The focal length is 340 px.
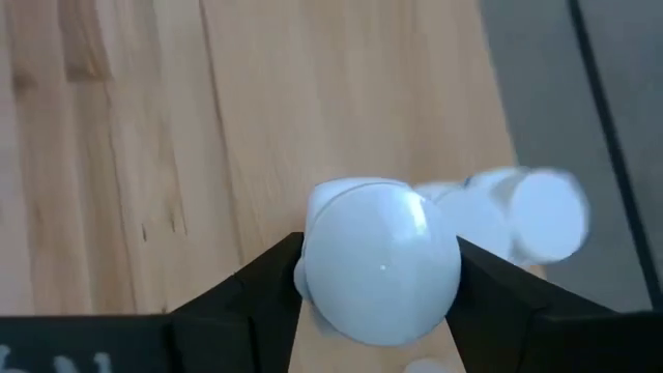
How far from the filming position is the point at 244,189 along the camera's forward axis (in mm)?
199

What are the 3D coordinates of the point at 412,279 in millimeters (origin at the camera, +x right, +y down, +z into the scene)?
(18, 21, 79)

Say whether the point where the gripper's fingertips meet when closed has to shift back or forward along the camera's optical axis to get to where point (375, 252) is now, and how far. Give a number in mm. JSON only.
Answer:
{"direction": "back", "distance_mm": 30}

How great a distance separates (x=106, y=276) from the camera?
30.5cm

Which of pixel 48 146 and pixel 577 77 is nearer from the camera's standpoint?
pixel 48 146

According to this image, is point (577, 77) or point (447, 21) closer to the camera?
point (447, 21)

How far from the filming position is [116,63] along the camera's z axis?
333mm

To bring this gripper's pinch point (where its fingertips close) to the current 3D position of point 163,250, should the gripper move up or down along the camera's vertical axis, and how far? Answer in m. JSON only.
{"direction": "down", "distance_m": 0.040}

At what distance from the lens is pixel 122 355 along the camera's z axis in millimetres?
37

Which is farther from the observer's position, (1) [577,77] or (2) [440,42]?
(1) [577,77]

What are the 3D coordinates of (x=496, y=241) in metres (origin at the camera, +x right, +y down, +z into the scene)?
(0.062, 0.020, 0.128)

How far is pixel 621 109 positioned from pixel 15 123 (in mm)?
1644

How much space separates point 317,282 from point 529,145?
124.0 cm

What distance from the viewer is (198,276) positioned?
0.322 metres

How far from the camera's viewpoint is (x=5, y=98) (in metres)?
0.308

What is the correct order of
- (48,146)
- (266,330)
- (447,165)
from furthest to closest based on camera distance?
(48,146) > (447,165) > (266,330)

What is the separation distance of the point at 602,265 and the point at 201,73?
134.3cm

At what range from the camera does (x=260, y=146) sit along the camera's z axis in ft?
0.671

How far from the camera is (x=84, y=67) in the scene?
0.327 metres

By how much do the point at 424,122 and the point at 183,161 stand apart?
23.6 centimetres

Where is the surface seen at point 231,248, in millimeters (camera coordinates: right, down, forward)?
(-102, 58, 332)

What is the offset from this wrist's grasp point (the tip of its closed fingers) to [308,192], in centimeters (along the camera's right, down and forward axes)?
(-2.7, -1.6, 9.7)

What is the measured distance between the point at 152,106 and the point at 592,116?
1.423 metres

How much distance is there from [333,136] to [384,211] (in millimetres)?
140

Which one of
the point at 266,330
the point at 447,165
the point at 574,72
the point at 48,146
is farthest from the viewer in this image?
the point at 574,72

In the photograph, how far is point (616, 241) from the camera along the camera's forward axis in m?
1.140

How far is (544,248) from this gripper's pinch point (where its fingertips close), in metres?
0.076
